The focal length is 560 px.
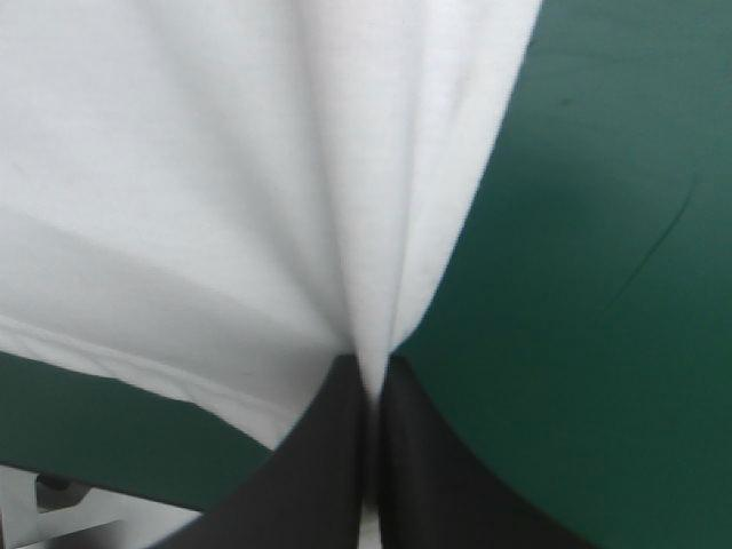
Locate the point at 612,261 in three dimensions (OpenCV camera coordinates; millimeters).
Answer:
(68, 4, 156)

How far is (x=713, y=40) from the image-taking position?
132 millimetres

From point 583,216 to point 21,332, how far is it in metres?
0.17

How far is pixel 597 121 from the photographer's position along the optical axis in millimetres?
141

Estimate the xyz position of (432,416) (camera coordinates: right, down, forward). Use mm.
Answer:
(11, 28, 93)

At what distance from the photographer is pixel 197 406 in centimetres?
18.9

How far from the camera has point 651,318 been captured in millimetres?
161

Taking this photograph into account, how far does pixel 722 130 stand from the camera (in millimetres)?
140

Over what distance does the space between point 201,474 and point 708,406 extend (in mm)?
166

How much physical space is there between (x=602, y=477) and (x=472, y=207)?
0.10 m

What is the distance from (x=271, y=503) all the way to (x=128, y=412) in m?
0.15

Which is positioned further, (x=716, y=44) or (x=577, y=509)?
(x=577, y=509)

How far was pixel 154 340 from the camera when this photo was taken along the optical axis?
17.2cm

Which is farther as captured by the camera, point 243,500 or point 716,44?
point 716,44

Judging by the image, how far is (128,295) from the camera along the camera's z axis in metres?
0.17

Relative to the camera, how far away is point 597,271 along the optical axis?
15.7cm

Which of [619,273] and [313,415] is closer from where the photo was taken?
[313,415]
